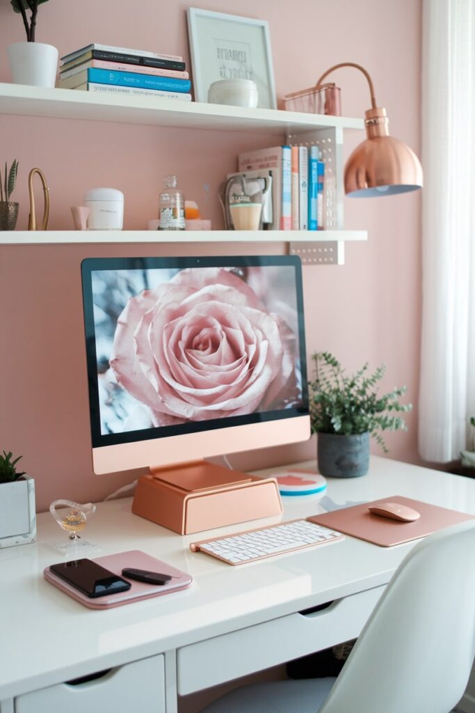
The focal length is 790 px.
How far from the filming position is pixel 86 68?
1622 mm

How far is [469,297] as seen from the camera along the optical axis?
2480 millimetres

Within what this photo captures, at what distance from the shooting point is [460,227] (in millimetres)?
2420

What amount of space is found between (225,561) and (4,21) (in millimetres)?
1212

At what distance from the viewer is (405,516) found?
166 cm

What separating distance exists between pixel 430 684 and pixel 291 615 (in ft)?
0.81

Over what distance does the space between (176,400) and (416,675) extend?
78cm

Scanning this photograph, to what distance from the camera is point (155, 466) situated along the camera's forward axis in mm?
1705

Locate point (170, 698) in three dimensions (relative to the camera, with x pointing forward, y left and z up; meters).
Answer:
(1.21, 0.10, -0.52)

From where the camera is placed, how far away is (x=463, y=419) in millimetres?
2508

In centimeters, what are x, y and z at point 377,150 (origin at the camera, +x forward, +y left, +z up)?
(170, -30, 44)

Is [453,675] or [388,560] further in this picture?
[388,560]

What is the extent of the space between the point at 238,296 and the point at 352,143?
74 centimetres

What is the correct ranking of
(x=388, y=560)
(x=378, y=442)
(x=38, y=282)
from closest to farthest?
(x=388, y=560), (x=38, y=282), (x=378, y=442)

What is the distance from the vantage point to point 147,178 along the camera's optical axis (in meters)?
1.94

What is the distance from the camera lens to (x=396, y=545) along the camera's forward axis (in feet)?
5.03

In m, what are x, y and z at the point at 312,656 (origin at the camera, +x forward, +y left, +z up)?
(2.15, -0.20, -0.81)

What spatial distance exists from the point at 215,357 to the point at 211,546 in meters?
0.44

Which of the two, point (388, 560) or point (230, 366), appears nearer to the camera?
point (388, 560)

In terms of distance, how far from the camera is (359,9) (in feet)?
7.53

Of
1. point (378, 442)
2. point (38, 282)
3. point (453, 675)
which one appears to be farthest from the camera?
point (378, 442)

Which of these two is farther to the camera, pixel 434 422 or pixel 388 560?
pixel 434 422

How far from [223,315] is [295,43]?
86cm
